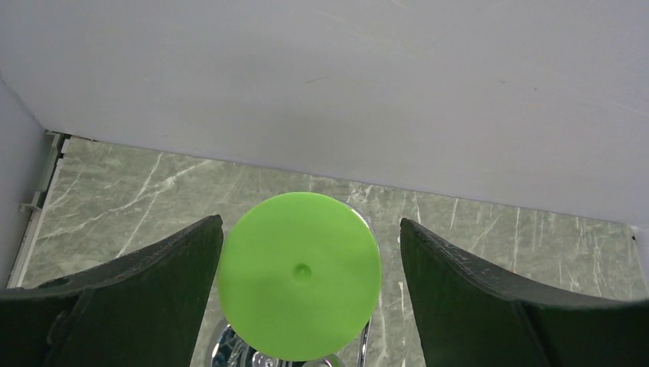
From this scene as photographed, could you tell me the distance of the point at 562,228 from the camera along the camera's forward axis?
684 millimetres

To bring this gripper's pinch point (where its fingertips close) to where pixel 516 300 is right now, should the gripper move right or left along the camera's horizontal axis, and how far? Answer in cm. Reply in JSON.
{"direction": "right", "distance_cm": 4.3}

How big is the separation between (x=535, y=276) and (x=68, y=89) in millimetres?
787

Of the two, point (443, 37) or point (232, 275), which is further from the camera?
point (443, 37)

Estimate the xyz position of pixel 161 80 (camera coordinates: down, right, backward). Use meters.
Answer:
(-0.111, -0.170, -0.345)

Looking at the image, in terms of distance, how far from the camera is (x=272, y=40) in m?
0.293

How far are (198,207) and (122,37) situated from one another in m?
0.241

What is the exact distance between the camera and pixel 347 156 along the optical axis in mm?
488

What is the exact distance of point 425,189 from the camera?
593 millimetres

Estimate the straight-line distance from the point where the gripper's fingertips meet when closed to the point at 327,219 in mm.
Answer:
12

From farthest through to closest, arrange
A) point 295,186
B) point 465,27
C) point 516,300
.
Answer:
1. point 295,186
2. point 465,27
3. point 516,300

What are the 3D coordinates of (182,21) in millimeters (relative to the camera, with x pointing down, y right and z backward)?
(-139, -119, -277)

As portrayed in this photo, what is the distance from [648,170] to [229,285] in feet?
2.092

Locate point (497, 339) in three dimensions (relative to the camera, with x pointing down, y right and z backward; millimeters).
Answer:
(31, 35, -66)

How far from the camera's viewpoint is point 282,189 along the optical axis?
20.33 inches

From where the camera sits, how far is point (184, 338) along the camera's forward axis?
111 mm

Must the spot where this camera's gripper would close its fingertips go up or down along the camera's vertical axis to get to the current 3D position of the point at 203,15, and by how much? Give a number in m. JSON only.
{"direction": "up", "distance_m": 0.157}

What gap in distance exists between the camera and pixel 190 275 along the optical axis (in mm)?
115

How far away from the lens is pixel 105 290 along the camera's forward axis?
2.77 inches

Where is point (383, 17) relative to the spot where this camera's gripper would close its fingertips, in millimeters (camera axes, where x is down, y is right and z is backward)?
(-153, 55, -115)

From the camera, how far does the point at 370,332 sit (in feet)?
1.613

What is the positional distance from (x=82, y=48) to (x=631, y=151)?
2.176 feet

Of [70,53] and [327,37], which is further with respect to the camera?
[70,53]

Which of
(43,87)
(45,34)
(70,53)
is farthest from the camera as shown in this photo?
(43,87)

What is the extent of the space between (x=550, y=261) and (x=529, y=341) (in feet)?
2.393

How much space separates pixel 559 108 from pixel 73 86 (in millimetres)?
538

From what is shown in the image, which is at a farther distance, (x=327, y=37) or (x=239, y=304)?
(x=327, y=37)
